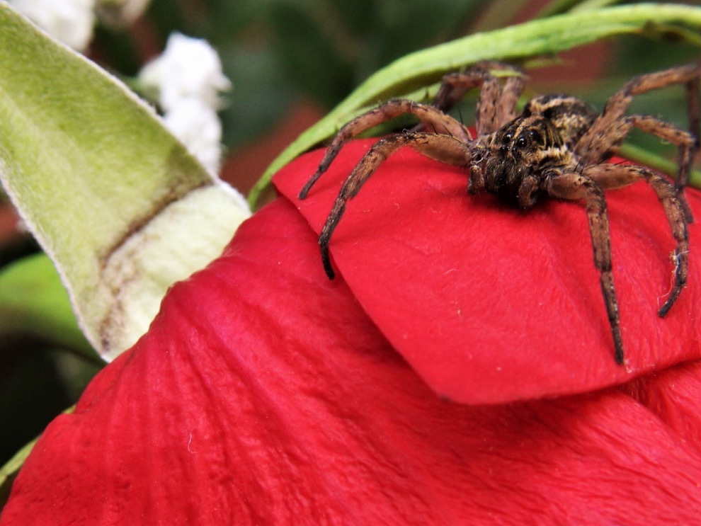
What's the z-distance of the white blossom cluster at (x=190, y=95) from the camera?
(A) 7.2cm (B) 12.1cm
B
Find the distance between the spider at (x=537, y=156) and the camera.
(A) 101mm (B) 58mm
A
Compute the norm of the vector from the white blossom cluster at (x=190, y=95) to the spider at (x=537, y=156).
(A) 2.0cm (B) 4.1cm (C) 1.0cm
B
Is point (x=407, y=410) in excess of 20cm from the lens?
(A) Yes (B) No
B
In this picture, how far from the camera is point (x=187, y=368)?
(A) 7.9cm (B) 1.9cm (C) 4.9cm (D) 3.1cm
A
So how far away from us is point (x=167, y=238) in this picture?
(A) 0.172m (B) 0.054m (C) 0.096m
C
